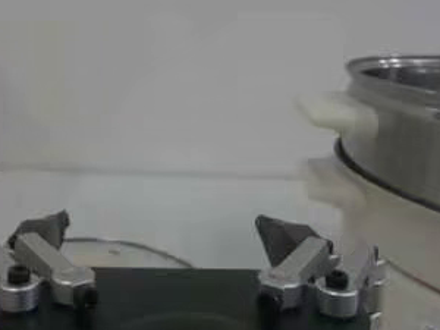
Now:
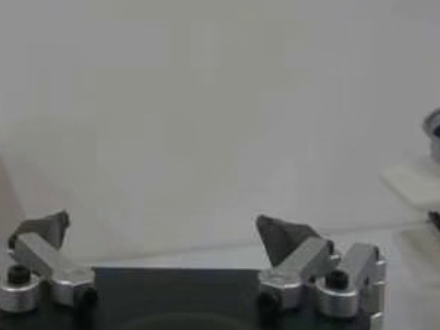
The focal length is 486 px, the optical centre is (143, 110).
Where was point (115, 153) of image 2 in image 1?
[68, 65]
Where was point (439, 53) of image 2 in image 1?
[390, 23]
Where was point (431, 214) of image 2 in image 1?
[335, 143]
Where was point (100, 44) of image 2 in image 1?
out of view
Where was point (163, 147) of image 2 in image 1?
[116, 68]
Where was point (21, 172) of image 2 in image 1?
out of view
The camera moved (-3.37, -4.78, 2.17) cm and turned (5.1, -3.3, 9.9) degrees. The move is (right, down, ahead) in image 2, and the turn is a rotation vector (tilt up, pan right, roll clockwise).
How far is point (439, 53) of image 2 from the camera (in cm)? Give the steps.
In image 1: (390, 23)
Lens distortion: small
Without the rotation = (390, 23) rotated by (-5.1, 3.3, -9.9) degrees = (406, 21)
Shift in x = 406 − 439 = -33 px
Pixels from centre = 406 − 143 = 263 px
Depth = (focal length × move right − pixels from centre × move ahead) / shift = (486 × (-3.37) − 263 × 2.17) / (-33) = (-1637.82 − 570.71) / (-33) = -2208.53 / (-33) = 66.9 cm
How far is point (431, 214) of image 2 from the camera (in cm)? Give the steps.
In image 1: (335, 143)
Lens distortion: small
Without the rotation = (335, 143) rotated by (-5.1, 3.3, -9.9) degrees = (376, 151)
Shift in y = 151 − 214 = -63 px
Pixels from centre = 151 − 110 = 41 px
Depth = (focal length × move down − pixels from centre × move ahead) / shift = (486 × (-4.78) − 41 × 2.17) / (-63) = (-2323.08 − 88.97) / (-63) = -2412.05 / (-63) = 38.3 cm
